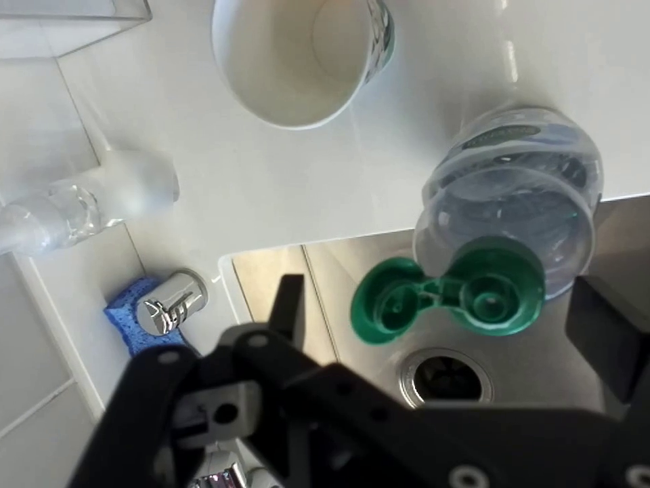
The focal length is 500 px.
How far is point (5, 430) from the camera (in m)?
0.377
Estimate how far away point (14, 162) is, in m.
0.398
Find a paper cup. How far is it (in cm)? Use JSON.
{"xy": [300, 49], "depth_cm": 34.0}
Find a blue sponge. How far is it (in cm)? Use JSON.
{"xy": [120, 310], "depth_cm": 44.2}
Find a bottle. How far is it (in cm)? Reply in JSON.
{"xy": [51, 219], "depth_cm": 35.5}
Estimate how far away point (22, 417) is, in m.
0.389
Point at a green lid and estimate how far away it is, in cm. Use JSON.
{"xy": [490, 289], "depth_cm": 14.6}
